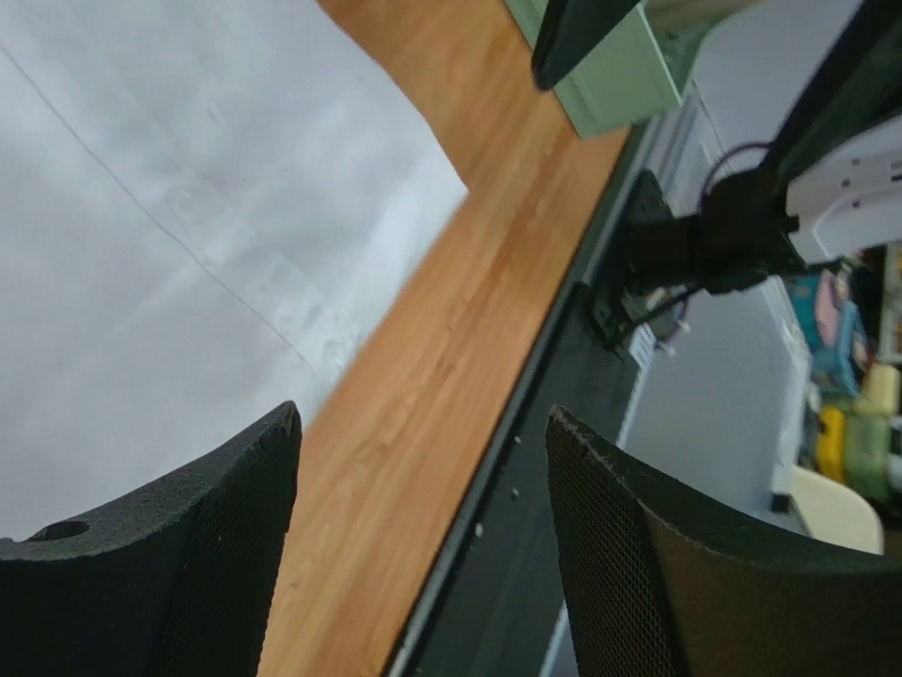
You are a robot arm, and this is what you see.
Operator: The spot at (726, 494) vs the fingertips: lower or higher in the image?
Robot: Lower
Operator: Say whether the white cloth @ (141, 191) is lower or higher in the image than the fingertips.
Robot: Higher
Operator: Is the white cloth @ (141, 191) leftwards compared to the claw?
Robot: Yes
